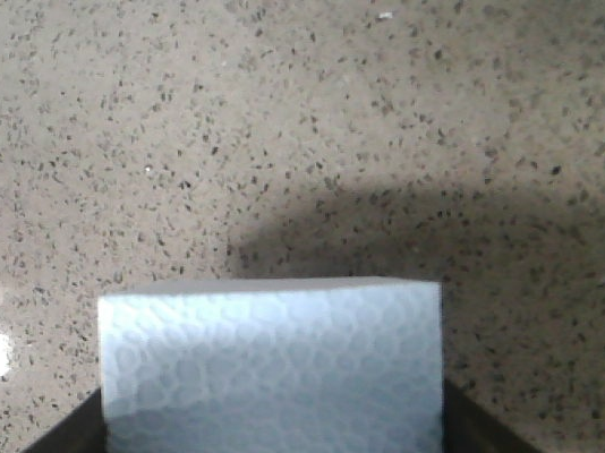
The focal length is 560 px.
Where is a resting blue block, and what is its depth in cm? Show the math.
Pixel: (272, 408)
Endpoints: (104, 416), (440, 410)
Size in pixels = √((440 - 104)² + (416 - 410)²) = 336 px
Real size ≈ 5.7 cm
Distance from the camera = focal length × real size / size in pixels = 560 × 5.7 / 336 = 9.5 cm
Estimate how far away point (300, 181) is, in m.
0.174
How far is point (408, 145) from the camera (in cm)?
16.4
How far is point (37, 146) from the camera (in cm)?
20.1
